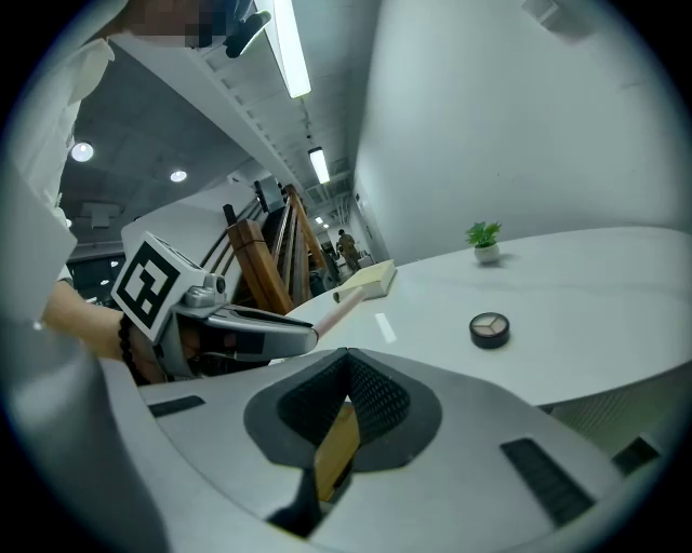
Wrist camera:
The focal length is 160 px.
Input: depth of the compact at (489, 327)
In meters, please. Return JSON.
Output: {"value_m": 0.15}
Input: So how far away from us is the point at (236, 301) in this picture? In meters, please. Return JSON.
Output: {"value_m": 2.20}
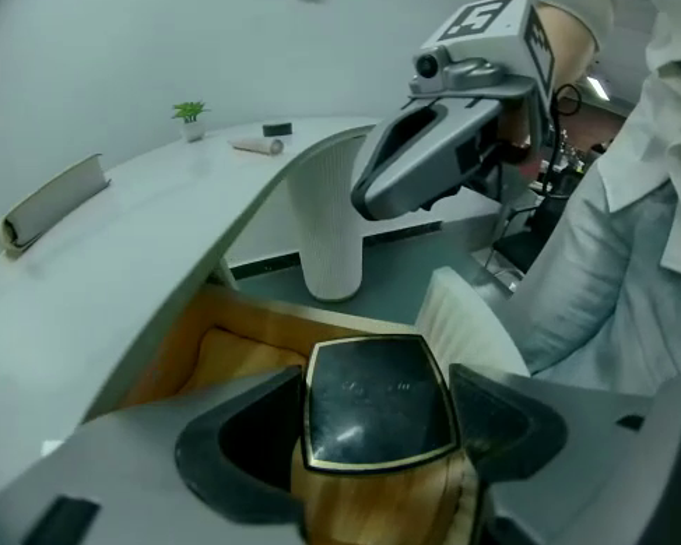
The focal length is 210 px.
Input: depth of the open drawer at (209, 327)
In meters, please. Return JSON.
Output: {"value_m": 0.27}
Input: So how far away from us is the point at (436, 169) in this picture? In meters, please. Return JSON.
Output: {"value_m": 0.10}
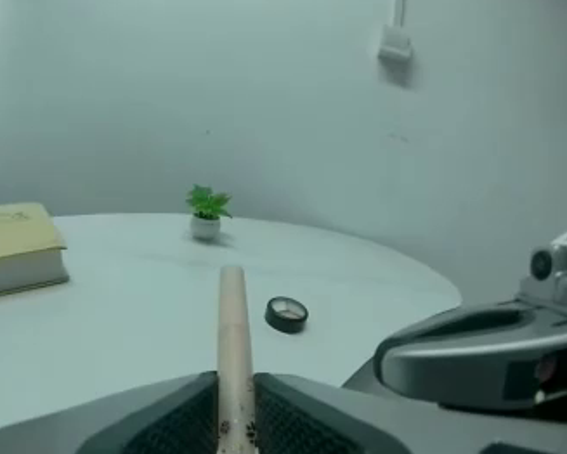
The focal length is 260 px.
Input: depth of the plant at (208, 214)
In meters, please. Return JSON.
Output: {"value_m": 0.48}
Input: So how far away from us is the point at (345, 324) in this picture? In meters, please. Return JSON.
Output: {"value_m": 0.33}
